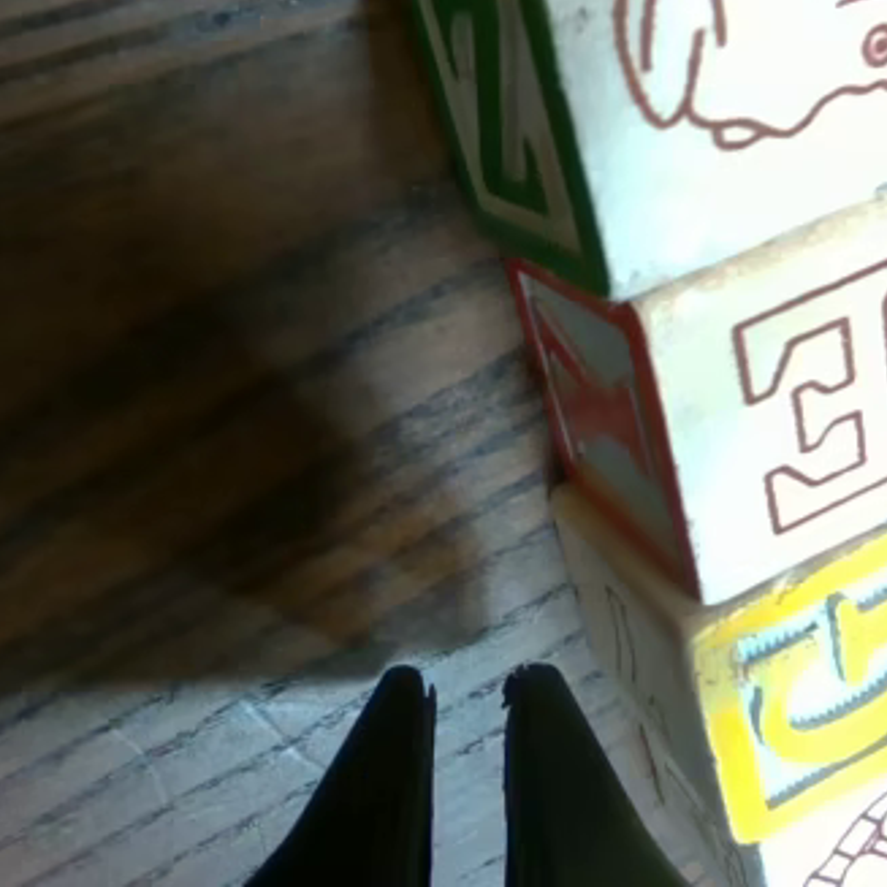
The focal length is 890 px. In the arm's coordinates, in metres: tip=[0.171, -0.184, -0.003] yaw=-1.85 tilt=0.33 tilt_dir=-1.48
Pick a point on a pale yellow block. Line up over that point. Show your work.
Pale yellow block: pixel (796, 684)
Where the gripper would land: (424, 656)
Error right in the image ≈ 0.028 m
Error up in the image ≈ 0.012 m (measured parallel to the ground, though from here the point appears below the landing spot)
Image right, in the arm's axes = (cos(yaw), sin(yaw)) = (cos(-1.85), sin(-1.85)) = (-0.276, -0.961)
Image up, in the arm's axes = (-sin(yaw), cos(yaw)) = (0.961, -0.276)
Move = error right × image right + error up × image up = 0.028 × (-0.276, -0.961) + 0.012 × (0.961, -0.276) = (0.004, -0.030) m
Goal = tip + move = (0.171, -0.184) + (0.004, -0.030) = (0.175, -0.214) m
Length of the move = √(0.004² + (-0.030)²) = 0.030 m
Lined up before moving (within 0.02 m)? 0.030 ≥ 0.02, so no
